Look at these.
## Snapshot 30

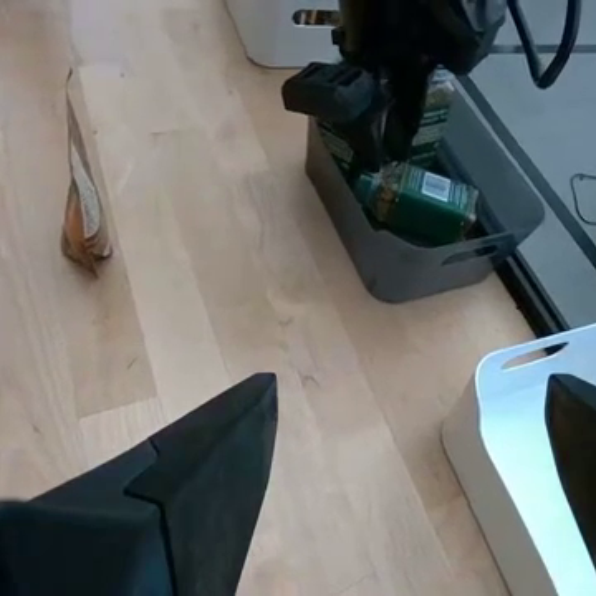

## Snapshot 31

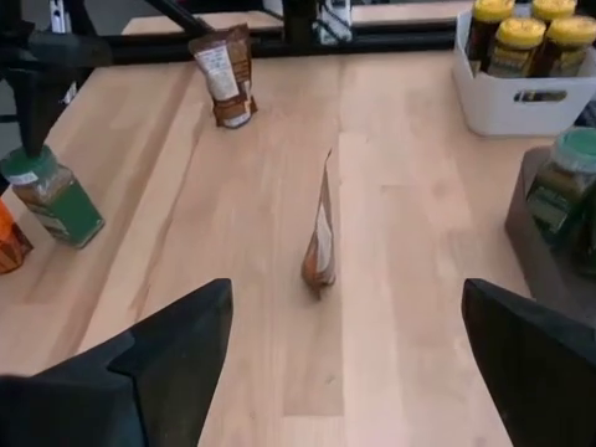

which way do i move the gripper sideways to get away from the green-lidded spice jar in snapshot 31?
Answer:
Right
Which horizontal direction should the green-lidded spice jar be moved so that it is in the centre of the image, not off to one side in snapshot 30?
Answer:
Left
